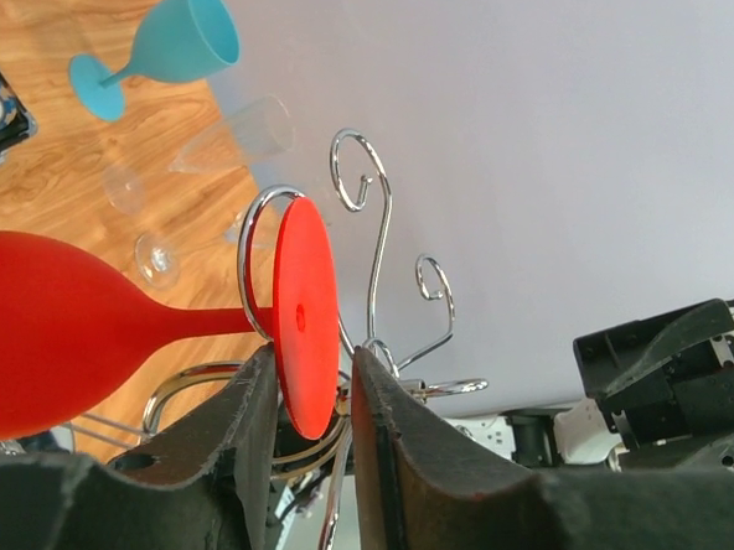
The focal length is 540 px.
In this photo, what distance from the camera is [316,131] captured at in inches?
32.97

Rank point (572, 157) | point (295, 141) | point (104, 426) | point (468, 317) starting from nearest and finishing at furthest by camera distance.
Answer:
point (104, 426) < point (572, 157) < point (295, 141) < point (468, 317)

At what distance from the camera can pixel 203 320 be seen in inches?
6.05

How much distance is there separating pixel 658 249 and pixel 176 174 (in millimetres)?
689

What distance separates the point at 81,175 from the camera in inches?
20.50

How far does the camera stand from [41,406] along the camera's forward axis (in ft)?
0.49

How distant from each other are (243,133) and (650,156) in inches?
22.29

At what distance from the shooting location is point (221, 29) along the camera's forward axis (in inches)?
21.53

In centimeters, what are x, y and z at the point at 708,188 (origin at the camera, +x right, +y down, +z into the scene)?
(46.1, -11.6, 76.9)

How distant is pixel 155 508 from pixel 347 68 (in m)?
0.82

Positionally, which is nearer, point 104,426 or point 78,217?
point 104,426

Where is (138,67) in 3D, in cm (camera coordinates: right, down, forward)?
(-23.6, -21.4, 53.6)

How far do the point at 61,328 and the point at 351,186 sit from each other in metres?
0.74

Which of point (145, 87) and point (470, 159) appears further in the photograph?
point (470, 159)

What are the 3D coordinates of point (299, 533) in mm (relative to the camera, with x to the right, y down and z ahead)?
(-94, 357, 723)

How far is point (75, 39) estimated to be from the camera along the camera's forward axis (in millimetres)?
560

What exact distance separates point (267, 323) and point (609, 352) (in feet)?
1.06

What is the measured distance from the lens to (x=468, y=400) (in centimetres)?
99.8

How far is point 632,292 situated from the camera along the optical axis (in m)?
0.85

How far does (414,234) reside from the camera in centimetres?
88.5

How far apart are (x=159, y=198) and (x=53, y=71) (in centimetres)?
17.2

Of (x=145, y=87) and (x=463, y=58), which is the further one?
(x=463, y=58)

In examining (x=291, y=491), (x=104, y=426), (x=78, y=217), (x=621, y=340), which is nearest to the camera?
(x=621, y=340)
